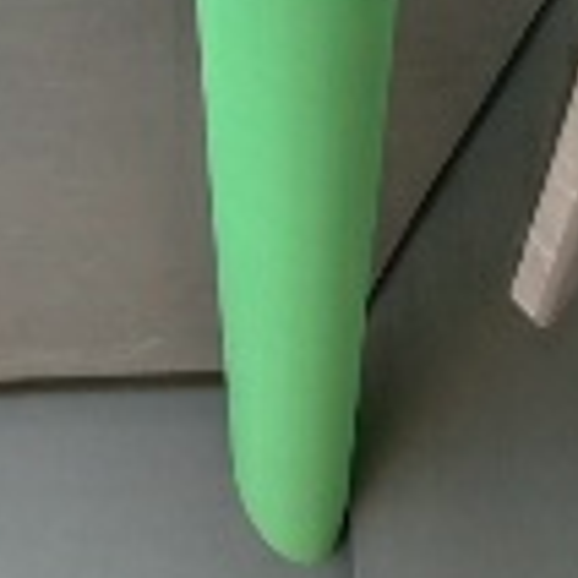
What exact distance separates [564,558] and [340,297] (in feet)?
0.217

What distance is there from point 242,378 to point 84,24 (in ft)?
0.307

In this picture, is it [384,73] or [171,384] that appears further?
[171,384]

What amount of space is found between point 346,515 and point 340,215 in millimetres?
109

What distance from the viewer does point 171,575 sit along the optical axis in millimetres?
234

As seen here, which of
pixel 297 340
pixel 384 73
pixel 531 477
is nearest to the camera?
pixel 384 73

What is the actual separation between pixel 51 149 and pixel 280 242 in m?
0.111

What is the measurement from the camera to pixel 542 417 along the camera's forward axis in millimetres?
197

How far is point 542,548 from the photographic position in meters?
0.187

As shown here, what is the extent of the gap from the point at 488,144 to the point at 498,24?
2.5cm

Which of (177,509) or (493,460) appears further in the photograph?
(177,509)

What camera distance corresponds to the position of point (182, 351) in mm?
250

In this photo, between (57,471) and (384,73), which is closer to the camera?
(384,73)

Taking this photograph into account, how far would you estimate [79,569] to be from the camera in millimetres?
234

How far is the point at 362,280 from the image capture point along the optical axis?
0.548 feet

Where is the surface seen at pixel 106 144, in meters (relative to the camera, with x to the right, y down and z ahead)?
(-0.051, -0.031, 0.238)

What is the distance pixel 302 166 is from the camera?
138mm

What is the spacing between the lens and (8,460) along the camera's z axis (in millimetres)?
248

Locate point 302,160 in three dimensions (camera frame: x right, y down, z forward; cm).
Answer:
(0.2, -1.6, 13.7)

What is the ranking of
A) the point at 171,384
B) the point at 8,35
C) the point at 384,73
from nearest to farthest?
the point at 384,73 → the point at 8,35 → the point at 171,384

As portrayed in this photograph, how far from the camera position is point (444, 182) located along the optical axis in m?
0.243

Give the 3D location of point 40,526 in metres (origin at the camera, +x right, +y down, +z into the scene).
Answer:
(-0.069, 0.049, 0.240)

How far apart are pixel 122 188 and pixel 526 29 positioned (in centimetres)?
11.8
